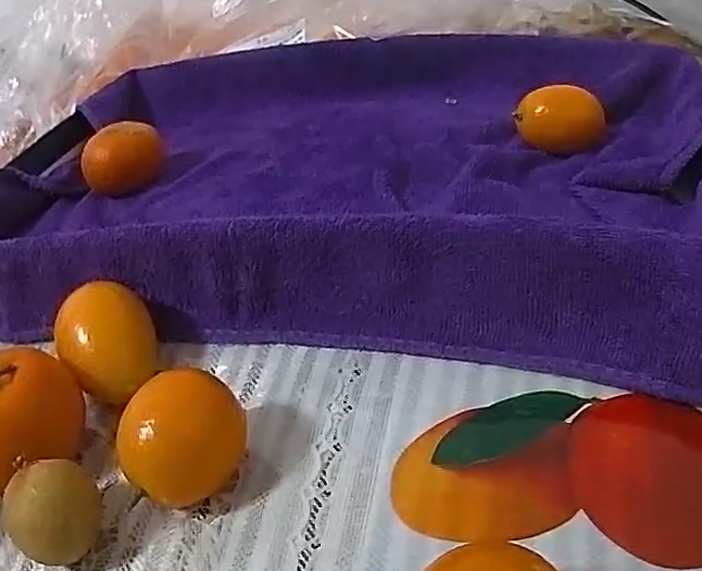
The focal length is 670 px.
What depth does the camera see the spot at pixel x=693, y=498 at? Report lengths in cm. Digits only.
13.0
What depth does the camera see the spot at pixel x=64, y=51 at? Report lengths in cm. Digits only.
41.1
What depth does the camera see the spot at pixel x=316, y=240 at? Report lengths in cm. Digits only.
18.3
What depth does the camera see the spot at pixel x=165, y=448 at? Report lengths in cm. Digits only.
14.2
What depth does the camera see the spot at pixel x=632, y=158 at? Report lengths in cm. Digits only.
24.4
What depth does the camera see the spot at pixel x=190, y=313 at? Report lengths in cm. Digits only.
20.6
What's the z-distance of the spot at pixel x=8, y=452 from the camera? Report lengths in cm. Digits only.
15.6
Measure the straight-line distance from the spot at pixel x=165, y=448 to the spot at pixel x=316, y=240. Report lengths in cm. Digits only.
6.9
